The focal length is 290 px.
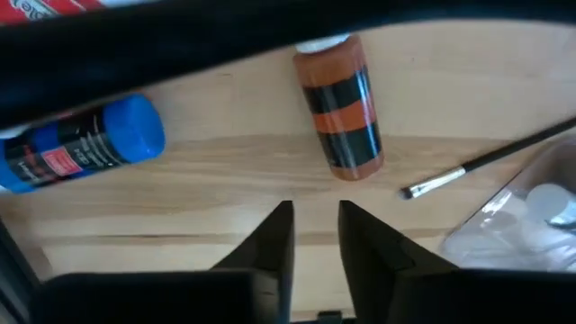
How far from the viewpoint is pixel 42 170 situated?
0.470 feet

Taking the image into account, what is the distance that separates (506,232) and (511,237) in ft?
0.045

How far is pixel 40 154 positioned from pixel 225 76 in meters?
0.098

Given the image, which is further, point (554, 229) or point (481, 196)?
point (554, 229)

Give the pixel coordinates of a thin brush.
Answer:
(490, 157)

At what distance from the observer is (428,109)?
0.188 m

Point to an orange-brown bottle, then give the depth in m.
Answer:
[342, 108], 0.144 m

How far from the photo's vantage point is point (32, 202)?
7.38 inches

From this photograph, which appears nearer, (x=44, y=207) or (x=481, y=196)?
(x=44, y=207)

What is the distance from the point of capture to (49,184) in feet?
0.504

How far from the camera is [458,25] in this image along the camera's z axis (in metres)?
0.160

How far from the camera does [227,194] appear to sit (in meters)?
0.205

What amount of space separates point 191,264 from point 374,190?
0.530 ft

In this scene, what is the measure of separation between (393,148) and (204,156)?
0.418ft

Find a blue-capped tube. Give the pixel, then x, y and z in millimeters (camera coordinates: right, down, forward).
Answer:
(85, 148), at (-98, -8, 139)

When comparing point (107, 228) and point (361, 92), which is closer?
point (361, 92)

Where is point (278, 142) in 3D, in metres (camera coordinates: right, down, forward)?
(-0.007, -0.014, 0.187)

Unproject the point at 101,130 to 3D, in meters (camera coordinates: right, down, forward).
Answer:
(-0.089, -0.016, 0.136)

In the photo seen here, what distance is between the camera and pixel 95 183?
0.609 ft

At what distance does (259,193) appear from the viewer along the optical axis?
209 millimetres
